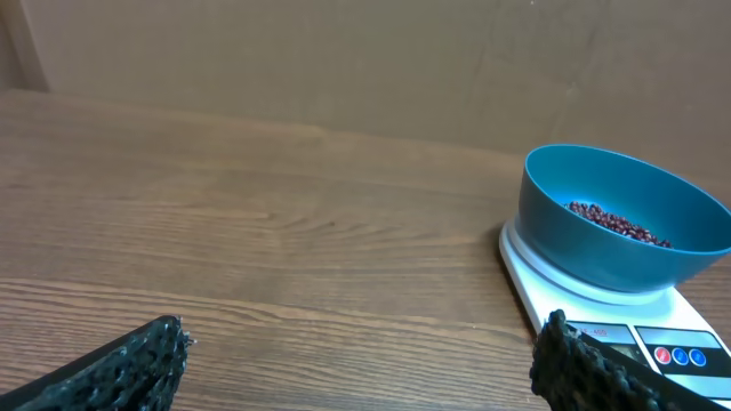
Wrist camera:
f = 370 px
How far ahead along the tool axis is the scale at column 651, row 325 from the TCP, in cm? 15.7
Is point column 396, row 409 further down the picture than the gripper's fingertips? Yes
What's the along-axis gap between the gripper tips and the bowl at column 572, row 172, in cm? 30.1
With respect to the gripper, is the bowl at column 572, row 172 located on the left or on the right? right
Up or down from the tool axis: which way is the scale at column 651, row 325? down
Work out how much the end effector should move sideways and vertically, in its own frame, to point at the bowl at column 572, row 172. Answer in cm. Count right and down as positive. (22.0, 7.0)
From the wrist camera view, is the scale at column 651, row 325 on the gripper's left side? No
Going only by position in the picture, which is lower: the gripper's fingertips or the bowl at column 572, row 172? The gripper's fingertips
